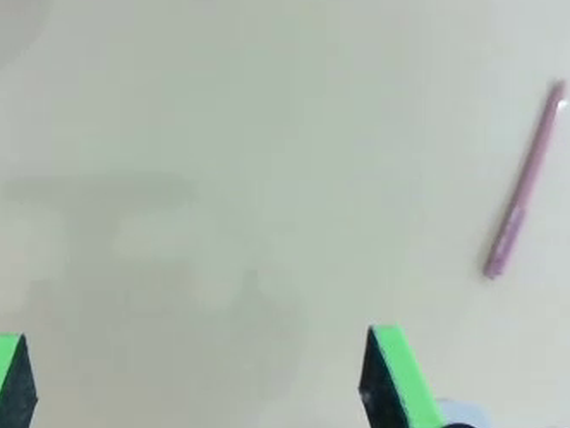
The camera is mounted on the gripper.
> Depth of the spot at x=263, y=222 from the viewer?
About 293 mm
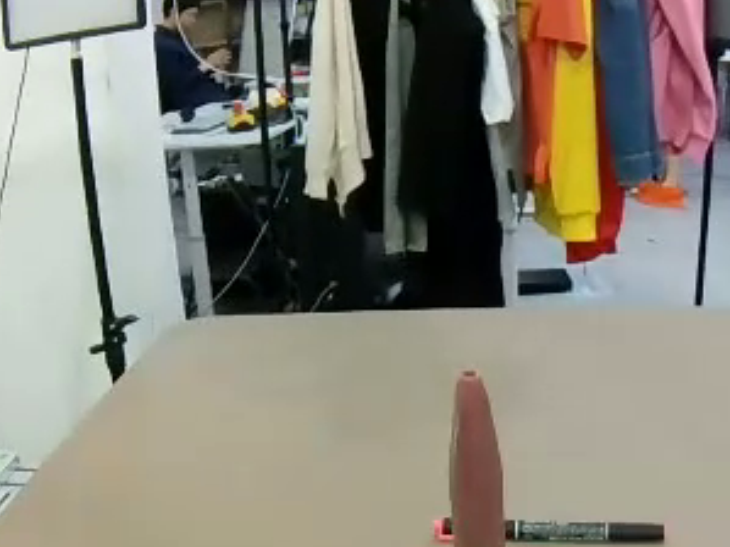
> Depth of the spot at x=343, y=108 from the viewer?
About 1813 mm
